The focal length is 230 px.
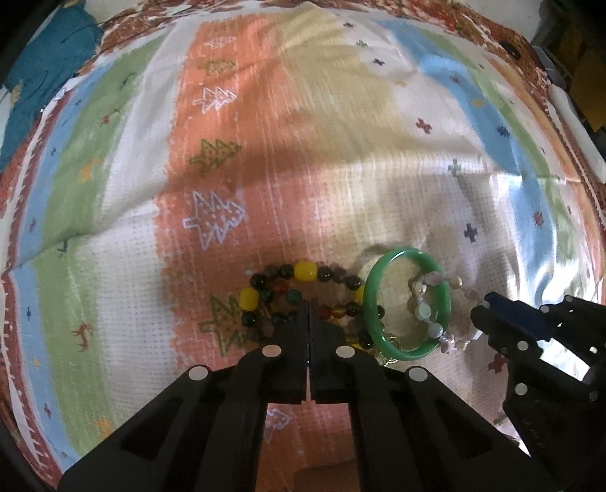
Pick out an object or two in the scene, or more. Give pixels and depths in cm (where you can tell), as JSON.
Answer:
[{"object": "striped patterned cloth", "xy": [124, 265], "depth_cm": 12.5}, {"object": "green bangle", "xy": [407, 303]}, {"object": "teal cloth", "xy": [45, 76]}]

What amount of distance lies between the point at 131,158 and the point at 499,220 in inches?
13.18

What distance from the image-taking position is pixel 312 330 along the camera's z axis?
0.301 feet

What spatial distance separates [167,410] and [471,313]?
167 mm

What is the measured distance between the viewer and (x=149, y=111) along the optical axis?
16.5cm

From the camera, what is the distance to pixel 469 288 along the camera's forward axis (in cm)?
14.5

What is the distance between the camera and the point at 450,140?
0.582ft

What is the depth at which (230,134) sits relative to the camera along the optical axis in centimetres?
16.5

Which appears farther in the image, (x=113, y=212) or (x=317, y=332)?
(x=113, y=212)

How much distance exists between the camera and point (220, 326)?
13.0 centimetres

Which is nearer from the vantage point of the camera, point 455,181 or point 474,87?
point 455,181

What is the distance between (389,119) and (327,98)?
5.9 centimetres

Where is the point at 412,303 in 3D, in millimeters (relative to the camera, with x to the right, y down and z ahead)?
(71, 36, 143)

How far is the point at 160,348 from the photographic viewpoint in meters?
0.118

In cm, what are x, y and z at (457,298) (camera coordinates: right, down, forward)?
(11.2, 3.6, 14.4)

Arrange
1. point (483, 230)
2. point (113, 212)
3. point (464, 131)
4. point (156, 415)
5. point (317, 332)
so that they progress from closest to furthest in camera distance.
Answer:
point (156, 415) → point (317, 332) → point (113, 212) → point (483, 230) → point (464, 131)

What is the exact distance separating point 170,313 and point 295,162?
0.421ft

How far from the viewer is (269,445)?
0.360 ft
